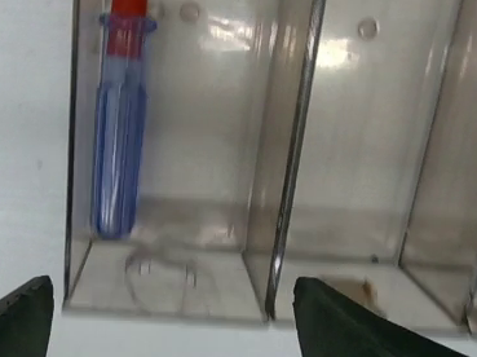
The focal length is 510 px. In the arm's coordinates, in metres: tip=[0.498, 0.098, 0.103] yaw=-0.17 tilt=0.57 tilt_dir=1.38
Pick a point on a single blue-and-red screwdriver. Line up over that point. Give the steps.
Single blue-and-red screwdriver: at (119, 144)
Spot straight below the gripper: (171, 198)
Offset right in the image ≈ -0.023 m
Offset up in the image ≈ 0.031 m
Image right, in the arm's axes = (cos(yaw), sin(yaw)) = (cos(-0.17), sin(-0.17)) = (0.986, -0.169)
Image up, in the arm's axes = (-sin(yaw), cos(yaw)) = (0.169, 0.986)
Move = offset right · image right + offset up · image up = -0.023 · (0.986, -0.169) + 0.031 · (0.169, 0.986) = (-0.017, 0.034) m
Target = tip + move = (0.498, 0.098) + (-0.017, 0.034) = (0.481, 0.132) m
Distance to move = √((-0.017)² + 0.034²) = 0.038 m
Lined up already (within 0.02 m)? 0.038 ≥ 0.02, so no
